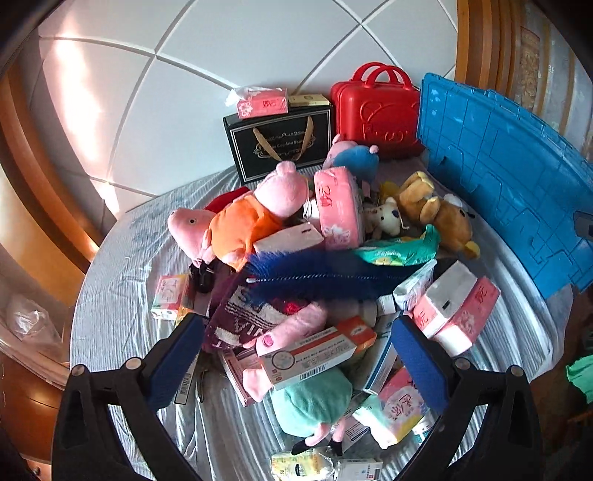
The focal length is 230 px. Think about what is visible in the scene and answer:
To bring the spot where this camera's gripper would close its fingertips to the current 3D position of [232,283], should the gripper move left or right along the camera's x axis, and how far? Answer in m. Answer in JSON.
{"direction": "left", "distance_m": 0.079}

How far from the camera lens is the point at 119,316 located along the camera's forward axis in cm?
38.6

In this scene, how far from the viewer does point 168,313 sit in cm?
34.8

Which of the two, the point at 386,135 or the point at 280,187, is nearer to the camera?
the point at 280,187

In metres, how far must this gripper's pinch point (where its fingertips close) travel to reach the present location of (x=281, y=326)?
0.15

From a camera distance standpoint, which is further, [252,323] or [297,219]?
[297,219]

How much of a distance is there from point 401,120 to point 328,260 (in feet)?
1.65

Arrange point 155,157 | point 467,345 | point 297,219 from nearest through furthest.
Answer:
point 467,345, point 297,219, point 155,157

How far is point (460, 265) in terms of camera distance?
26.2 centimetres

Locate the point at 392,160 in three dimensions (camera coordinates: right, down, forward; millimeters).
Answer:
(296, -283, 621)

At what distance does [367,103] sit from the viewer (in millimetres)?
465

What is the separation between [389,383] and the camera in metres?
0.23

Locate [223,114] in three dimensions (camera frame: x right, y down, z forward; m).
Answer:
(-0.210, -0.396, 0.551)

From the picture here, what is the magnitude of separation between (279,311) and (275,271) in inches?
1.92

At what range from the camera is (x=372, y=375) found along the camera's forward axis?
0.24 m

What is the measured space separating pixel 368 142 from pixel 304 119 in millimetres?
185

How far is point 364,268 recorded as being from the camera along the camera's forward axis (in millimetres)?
286

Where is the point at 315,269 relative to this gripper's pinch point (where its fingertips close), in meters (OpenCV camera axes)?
(0.023, -0.013, 0.146)

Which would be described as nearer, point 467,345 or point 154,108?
point 467,345

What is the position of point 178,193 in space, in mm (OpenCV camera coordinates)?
(-371, -185, 638)

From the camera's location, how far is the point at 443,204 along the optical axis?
1.140 ft

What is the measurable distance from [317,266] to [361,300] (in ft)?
0.33

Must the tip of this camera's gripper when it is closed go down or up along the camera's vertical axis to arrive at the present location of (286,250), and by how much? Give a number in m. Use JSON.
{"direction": "up", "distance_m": 0.037}

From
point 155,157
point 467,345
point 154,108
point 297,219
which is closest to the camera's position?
point 467,345

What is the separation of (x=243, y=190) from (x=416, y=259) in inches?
14.08

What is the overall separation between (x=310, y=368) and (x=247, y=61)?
0.70m

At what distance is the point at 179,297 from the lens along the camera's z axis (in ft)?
1.17
